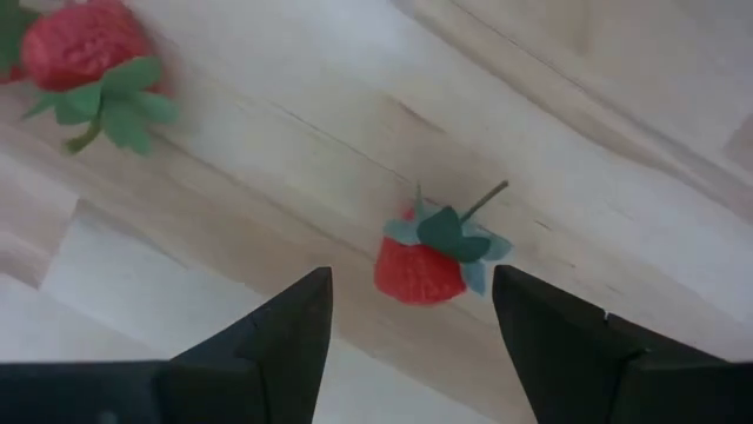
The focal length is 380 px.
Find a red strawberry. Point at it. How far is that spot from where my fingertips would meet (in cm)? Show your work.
Where the fingertips would meet: at (413, 279), depth ≈ 10.9 cm
Red strawberry: at (87, 39), depth ≈ 10.2 cm
Forward = object depth - fingertip depth = 10.2 - 10.9 = -0.7 cm
Right of the fingertips ≈ -8.9 cm
Down from the fingertips ≈ -6.6 cm
Total distance = √(forward² + right² + down²) = √((-0.7)² + (-8.9)² + (-6.6)²) = 11.1 cm
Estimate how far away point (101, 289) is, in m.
0.15
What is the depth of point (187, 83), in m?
0.13
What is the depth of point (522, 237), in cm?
14.0
